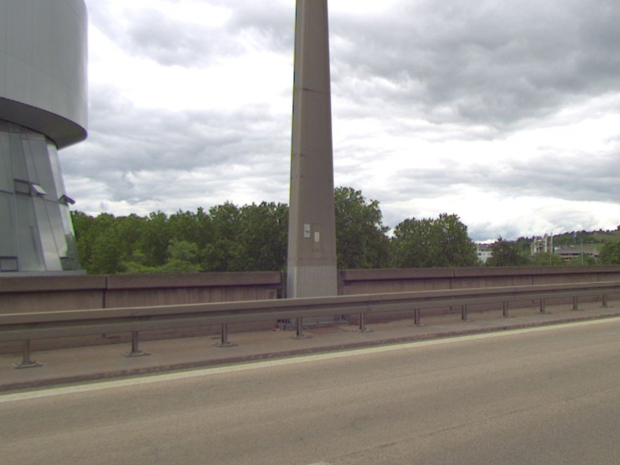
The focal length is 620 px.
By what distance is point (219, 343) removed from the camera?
922 cm

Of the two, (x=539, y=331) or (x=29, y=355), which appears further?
(x=539, y=331)

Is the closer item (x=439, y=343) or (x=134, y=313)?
(x=134, y=313)

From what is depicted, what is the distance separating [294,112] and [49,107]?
942 inches

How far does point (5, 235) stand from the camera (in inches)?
1146

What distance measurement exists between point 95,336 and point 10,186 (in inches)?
945

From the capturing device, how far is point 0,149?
30.3 metres

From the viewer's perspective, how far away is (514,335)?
1057 cm

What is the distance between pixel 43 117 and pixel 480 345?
28742 millimetres

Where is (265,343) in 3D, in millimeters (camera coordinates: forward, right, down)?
(9250, -640, 1578)

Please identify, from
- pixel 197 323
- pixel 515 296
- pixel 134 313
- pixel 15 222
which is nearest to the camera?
pixel 134 313

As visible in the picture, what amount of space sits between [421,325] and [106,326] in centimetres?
566

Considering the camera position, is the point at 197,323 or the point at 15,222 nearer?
the point at 197,323

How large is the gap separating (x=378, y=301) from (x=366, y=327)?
512 mm

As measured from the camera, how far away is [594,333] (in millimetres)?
10729

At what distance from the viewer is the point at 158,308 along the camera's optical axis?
8.34m

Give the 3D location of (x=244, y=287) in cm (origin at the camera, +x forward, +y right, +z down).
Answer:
(1064, -108, 90)

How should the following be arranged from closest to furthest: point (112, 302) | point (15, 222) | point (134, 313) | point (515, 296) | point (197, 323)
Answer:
point (134, 313) < point (197, 323) < point (112, 302) < point (515, 296) < point (15, 222)

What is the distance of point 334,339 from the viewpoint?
959 centimetres

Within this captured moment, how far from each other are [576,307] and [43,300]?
11471mm

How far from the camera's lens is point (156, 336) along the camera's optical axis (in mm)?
9732

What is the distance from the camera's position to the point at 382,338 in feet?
32.5

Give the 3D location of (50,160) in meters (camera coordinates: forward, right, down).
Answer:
(35.29, -14.10, -3.78)
